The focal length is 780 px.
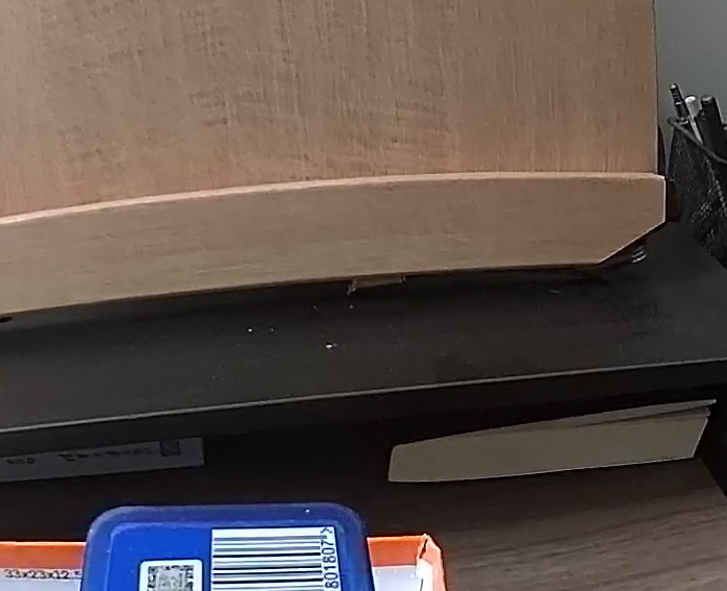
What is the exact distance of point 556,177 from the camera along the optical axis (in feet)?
0.949

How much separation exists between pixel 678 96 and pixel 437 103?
0.210 metres

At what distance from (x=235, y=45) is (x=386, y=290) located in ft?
0.346

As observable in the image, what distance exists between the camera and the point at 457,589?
0.874ft

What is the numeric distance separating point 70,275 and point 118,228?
24 millimetres

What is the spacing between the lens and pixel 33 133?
0.260m

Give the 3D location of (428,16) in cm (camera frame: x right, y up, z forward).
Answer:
(2.7, 10.4, 27.7)

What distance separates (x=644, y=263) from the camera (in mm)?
321

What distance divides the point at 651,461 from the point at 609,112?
14.7 cm

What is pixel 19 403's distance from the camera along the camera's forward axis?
23.3 centimetres

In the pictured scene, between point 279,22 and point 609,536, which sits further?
point 609,536

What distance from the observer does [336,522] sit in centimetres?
14.0

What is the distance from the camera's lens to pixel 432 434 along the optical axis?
0.290 metres

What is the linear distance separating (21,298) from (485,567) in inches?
7.79

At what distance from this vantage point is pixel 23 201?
0.872 ft

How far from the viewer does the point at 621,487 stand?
0.313 meters

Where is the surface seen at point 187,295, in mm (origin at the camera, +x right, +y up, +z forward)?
(-65, 1, 285)

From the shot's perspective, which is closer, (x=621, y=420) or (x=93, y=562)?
(x=93, y=562)

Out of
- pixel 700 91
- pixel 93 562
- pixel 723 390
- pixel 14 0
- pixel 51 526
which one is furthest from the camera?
pixel 700 91

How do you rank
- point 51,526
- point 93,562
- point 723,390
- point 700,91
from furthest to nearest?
point 700,91, point 723,390, point 51,526, point 93,562

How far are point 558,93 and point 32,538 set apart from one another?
273 mm

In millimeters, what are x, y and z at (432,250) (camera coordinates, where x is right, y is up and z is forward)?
(26, 17, 287)

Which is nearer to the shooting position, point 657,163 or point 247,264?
point 247,264
